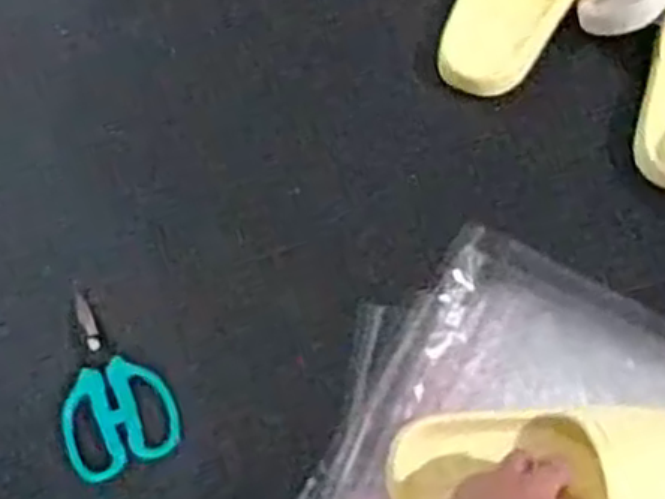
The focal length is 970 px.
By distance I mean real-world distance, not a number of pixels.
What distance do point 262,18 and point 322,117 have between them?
0.407ft

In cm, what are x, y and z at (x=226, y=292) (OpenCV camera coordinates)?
(-8.4, 3.4, 78.6)

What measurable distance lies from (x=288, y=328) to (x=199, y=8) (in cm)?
32.4

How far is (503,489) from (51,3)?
62.4 centimetres

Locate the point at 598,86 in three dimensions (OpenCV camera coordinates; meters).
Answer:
(0.236, -0.145, 0.837)

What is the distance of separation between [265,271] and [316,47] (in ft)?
0.730

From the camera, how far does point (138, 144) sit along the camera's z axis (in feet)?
2.776

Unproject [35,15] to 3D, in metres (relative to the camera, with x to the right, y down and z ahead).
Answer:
(-0.283, -0.225, 0.934)

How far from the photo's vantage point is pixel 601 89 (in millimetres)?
837

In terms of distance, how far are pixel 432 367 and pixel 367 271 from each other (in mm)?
104

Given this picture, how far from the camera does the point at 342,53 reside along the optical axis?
0.872 m

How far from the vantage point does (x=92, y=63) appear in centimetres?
89.9

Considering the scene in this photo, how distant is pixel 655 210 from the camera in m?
0.798

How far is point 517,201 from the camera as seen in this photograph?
32.12 inches

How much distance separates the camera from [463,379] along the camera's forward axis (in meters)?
0.732

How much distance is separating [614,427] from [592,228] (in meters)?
0.189

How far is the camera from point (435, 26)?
87.4 centimetres

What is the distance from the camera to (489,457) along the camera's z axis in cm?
69.9
